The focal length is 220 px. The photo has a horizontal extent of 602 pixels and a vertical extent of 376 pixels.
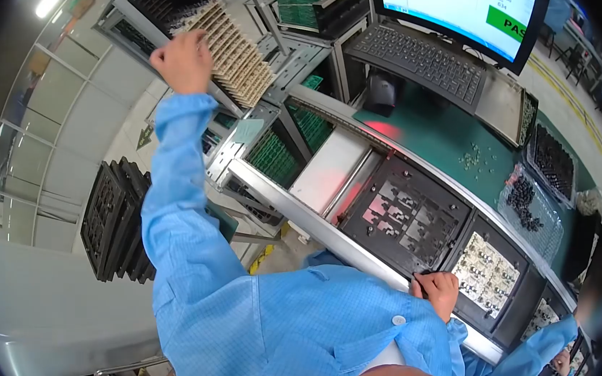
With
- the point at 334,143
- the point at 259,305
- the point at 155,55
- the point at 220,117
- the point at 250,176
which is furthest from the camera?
the point at 220,117

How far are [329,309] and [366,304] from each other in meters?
0.057

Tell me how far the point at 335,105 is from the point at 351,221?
12.71 inches

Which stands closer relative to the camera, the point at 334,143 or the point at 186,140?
the point at 186,140

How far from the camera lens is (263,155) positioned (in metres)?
0.881

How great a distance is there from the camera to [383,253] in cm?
45.5

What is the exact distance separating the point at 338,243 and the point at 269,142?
53.1 centimetres

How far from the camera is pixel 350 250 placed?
0.469 meters

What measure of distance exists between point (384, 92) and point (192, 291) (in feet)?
1.667

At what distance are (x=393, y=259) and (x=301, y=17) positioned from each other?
0.909 meters

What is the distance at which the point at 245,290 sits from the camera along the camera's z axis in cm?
24.2

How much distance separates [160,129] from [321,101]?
1.402 feet

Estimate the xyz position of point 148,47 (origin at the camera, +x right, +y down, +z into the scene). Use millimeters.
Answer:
(-440, -420, 438)

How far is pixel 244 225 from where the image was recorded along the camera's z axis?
134.3 centimetres

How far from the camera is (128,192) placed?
0.423 metres

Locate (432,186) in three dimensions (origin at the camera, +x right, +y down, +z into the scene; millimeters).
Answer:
(308, -6, 458)

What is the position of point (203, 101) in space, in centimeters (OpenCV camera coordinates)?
(-16.2, -14.6, 32.6)

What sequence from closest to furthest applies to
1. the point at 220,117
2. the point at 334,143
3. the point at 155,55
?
the point at 155,55 < the point at 334,143 < the point at 220,117

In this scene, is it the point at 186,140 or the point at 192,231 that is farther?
the point at 186,140

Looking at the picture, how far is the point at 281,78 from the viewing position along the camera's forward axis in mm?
718

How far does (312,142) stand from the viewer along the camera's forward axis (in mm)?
1059

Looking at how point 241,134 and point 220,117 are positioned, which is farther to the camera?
point 220,117

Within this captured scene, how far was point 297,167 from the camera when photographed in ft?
3.568
